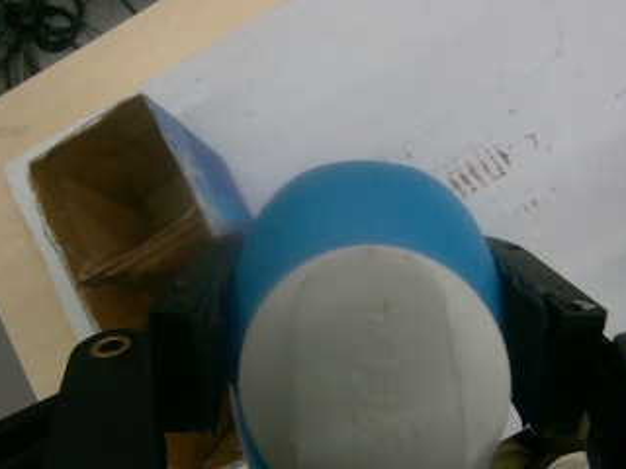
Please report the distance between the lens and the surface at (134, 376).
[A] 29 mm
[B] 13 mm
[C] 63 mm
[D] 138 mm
[C]
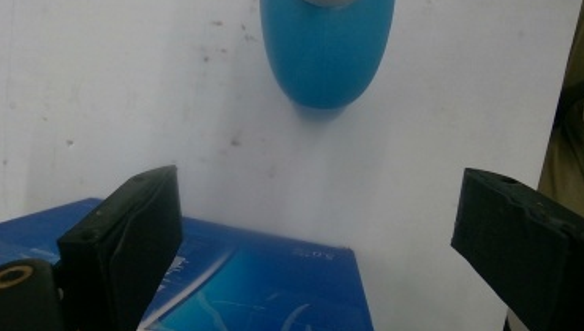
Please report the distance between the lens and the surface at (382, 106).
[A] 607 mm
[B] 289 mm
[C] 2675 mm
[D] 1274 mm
[B]
